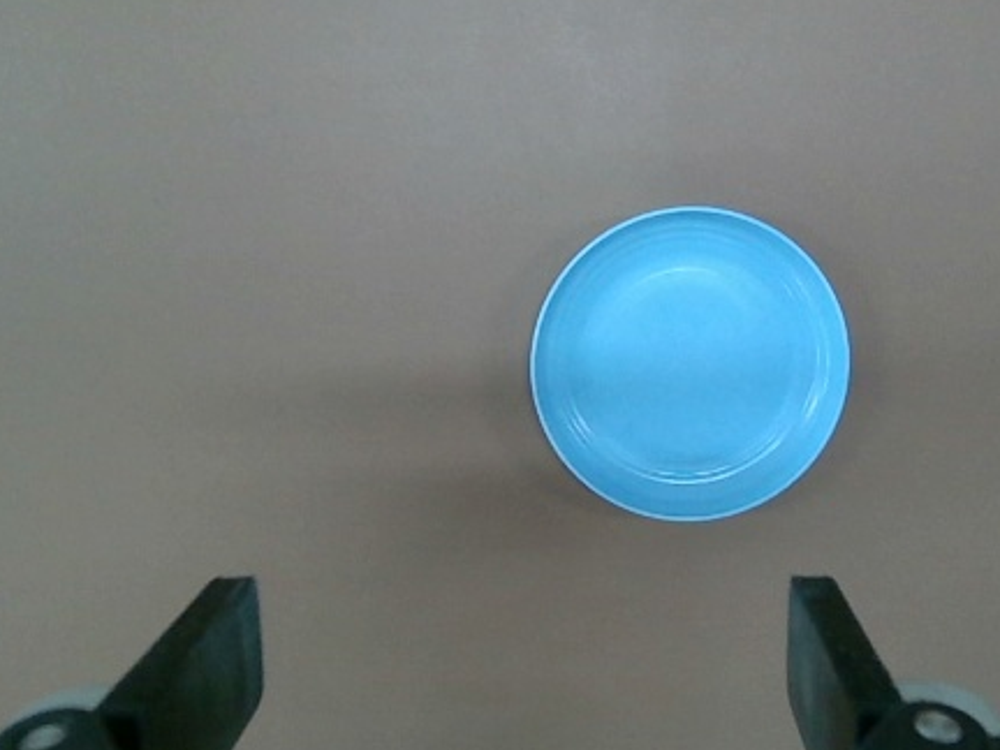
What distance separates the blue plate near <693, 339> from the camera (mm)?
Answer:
Estimated at 570 millimeters.
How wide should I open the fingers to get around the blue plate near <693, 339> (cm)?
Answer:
Maybe 19.6 centimeters.
